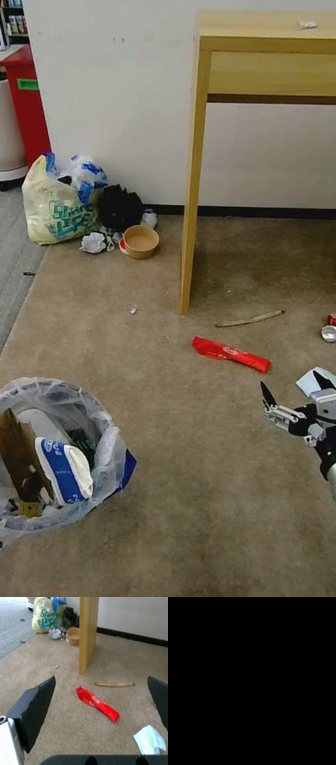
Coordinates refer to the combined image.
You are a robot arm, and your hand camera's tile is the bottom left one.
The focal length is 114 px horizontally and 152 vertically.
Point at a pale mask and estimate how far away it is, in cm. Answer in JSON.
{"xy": [150, 740], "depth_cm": 44.4}
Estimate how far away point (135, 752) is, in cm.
45.3
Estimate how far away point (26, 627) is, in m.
1.217
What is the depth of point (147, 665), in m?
0.893
